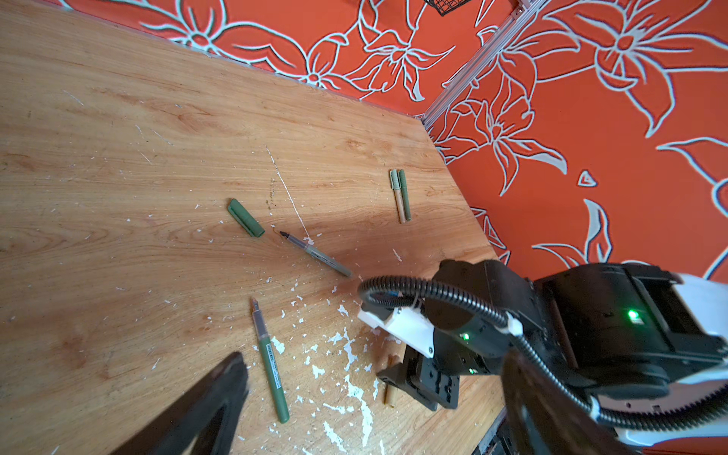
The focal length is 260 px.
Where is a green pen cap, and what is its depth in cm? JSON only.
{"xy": [236, 209], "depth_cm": 33.6}
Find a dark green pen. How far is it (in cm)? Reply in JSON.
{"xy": [264, 340], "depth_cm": 28.1}
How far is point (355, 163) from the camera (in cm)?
54.8
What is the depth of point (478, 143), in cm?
80.9
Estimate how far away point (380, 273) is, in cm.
43.5
